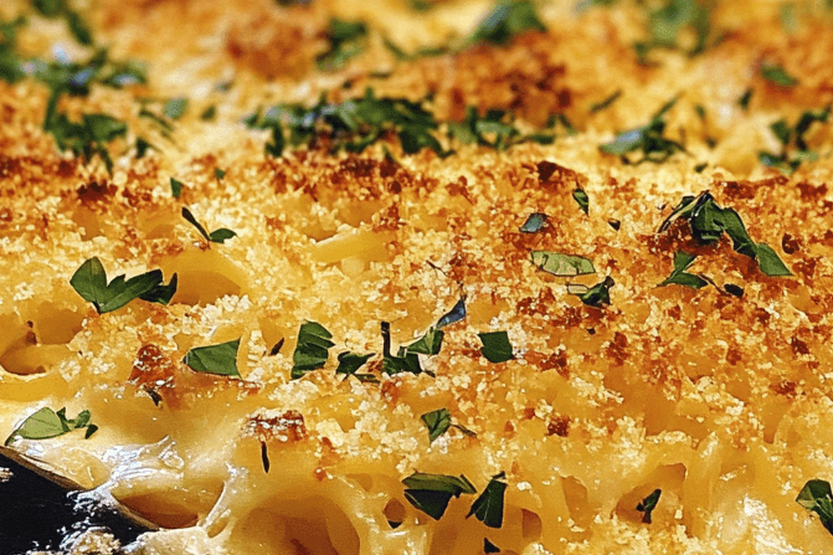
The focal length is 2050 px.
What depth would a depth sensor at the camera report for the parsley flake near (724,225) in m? about 0.308 m
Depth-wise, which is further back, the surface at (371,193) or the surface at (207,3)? the surface at (207,3)
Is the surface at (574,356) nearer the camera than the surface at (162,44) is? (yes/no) yes
